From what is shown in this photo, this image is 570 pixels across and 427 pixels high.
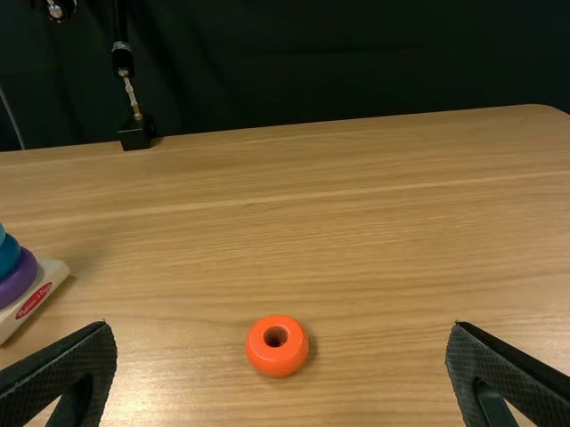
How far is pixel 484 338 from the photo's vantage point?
78mm

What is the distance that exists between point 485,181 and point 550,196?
0.065 metres

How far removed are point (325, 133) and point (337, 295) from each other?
1.104 feet

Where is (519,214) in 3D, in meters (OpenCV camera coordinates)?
(0.250, 0.000, 0.356)

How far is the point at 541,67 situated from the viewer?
24.60 inches

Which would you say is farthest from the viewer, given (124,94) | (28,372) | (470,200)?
(124,94)

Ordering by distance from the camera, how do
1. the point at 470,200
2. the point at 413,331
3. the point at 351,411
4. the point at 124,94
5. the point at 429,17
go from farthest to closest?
the point at 124,94 → the point at 429,17 → the point at 470,200 → the point at 413,331 → the point at 351,411

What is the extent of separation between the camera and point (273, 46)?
63.2cm

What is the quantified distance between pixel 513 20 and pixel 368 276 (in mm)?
581

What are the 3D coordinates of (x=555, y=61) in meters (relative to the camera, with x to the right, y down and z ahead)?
(0.499, -0.278, 0.619)

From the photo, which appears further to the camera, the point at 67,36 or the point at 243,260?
the point at 67,36

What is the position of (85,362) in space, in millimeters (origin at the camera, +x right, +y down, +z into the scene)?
(-47, 35, 82)

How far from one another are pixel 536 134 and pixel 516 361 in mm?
560

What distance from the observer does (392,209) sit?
38.1cm

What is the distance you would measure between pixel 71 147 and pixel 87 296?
0.405 metres

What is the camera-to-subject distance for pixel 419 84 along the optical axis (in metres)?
0.653

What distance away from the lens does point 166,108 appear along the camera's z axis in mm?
704

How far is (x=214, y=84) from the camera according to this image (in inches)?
26.58

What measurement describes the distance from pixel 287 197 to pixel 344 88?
35.2 cm

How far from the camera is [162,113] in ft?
2.330

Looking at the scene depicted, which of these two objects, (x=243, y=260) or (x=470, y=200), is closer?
(x=243, y=260)

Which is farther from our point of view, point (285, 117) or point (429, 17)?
point (285, 117)

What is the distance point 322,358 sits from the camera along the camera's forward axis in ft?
0.805
